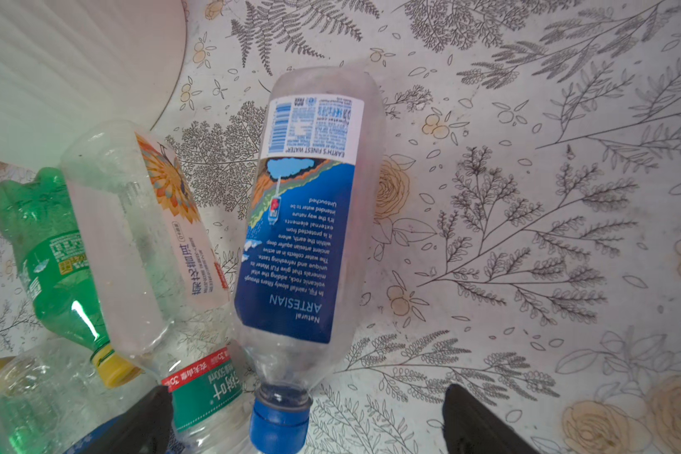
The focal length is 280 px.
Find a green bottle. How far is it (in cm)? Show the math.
Location: (36, 222)
Edges: (23, 183), (97, 371)
Apparent size = sqrt((97 - 23)^2 + (371 - 183)^2) = 202 px
Physical size ≈ 13.8 cm
Depth = focal length * physical size / apparent size = 280 * 13.8 / 202 = 19.1 cm
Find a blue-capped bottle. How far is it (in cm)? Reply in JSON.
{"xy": [302, 267], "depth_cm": 12.2}
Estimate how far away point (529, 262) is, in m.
0.155
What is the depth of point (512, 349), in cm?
15.1
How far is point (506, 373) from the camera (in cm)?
15.0
